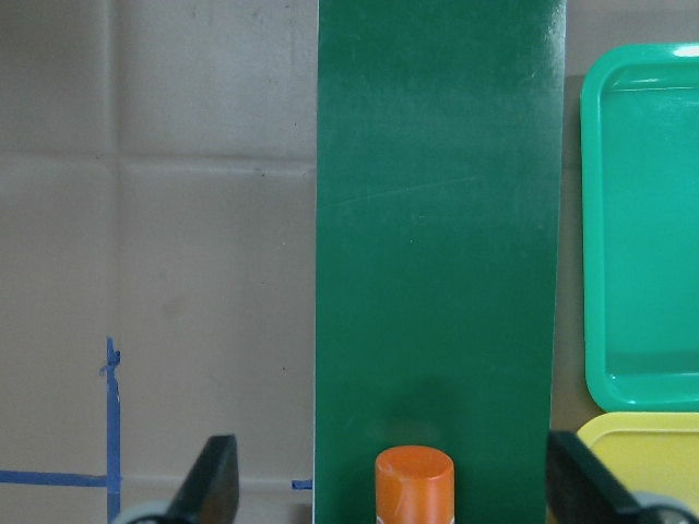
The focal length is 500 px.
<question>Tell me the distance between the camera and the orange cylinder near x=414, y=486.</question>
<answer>Approximately 0.274 m.</answer>
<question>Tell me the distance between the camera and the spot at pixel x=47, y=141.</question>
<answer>Approximately 0.374 m.</answer>
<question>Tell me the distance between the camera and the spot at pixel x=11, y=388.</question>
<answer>Approximately 0.385 m.</answer>
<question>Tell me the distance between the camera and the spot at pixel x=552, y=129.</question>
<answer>Approximately 0.304 m.</answer>
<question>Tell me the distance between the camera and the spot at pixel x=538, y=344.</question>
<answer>Approximately 0.313 m.</answer>
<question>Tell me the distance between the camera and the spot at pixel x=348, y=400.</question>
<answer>Approximately 0.313 m.</answer>
